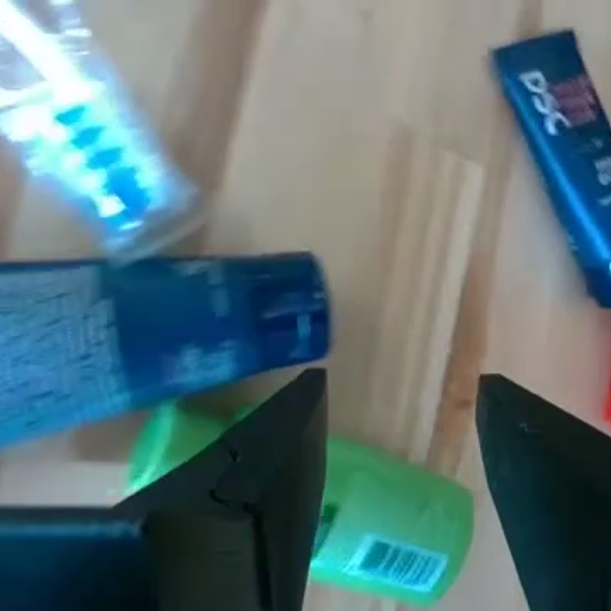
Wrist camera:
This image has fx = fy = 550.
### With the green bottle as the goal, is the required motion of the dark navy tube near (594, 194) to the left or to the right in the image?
left

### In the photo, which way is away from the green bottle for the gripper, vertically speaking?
up

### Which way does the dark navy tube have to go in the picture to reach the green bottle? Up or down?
down

